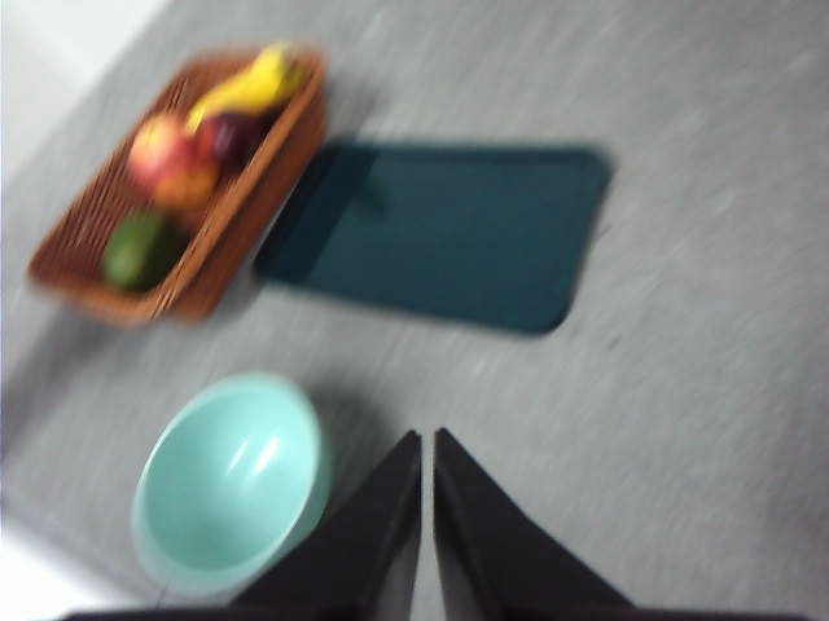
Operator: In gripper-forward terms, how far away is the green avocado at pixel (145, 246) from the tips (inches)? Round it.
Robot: Counting only the direction the gripper points, the green avocado at pixel (145, 246) is ahead of the jaw tips by 15 in.
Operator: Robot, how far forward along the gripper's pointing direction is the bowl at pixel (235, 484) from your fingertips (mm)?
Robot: Ignoring sideways offset, the bowl at pixel (235, 484) is ahead of the fingertips along the tool axis by 214 mm.
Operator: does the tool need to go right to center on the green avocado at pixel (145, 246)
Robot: no
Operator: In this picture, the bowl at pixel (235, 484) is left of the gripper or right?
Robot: To line up with the bowl at pixel (235, 484), the gripper must shift left.
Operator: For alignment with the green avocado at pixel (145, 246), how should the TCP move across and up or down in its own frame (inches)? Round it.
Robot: The alignment correction needed for the green avocado at pixel (145, 246) in gripper coordinates is 9 in to the left and 2 in down.
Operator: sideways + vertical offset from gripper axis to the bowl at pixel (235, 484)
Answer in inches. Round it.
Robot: Aligning the claw with the bowl at pixel (235, 484) in the gripper frame takes 5 in to the left and 7 in down.
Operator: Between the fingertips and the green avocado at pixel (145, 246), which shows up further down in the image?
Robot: The fingertips are further down in the image.
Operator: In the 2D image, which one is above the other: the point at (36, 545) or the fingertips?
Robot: In the 2D image, the fingertips are above the point at (36, 545).
